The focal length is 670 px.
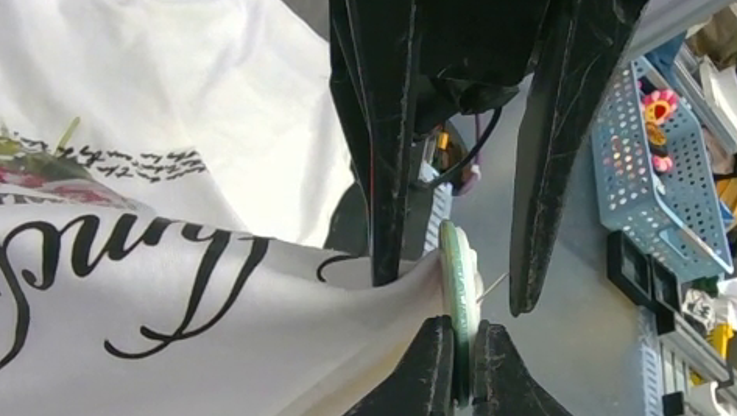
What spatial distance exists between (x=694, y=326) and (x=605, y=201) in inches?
8.95

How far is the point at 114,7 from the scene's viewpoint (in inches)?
17.63

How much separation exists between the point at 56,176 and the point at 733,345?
1324 mm

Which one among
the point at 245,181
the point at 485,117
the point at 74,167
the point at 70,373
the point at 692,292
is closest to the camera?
the point at 70,373

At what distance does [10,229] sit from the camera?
18.3 centimetres

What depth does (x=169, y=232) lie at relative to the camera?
173mm

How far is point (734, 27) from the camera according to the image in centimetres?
127.7

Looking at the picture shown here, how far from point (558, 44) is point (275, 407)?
0.116 metres

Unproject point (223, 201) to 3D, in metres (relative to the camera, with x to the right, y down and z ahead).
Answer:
(-0.087, -0.003, 0.435)

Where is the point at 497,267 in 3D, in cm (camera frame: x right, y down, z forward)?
(12.4, 5.6, 62.6)

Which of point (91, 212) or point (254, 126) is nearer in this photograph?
point (91, 212)

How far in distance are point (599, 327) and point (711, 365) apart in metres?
0.253

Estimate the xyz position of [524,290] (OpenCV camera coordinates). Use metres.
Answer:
(0.040, 0.021, 0.167)

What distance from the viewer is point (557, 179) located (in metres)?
0.160

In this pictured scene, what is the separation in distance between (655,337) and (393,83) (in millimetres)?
745

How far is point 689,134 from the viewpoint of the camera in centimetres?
99.4

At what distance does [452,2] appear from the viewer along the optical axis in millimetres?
173

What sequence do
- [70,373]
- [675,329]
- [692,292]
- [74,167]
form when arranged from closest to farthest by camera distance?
[70,373] < [74,167] < [675,329] < [692,292]

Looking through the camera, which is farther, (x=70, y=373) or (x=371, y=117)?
(x=70, y=373)

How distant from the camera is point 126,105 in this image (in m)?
0.425

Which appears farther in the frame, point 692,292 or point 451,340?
point 692,292

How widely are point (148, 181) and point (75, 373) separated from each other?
0.235 meters

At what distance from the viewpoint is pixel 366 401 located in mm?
91
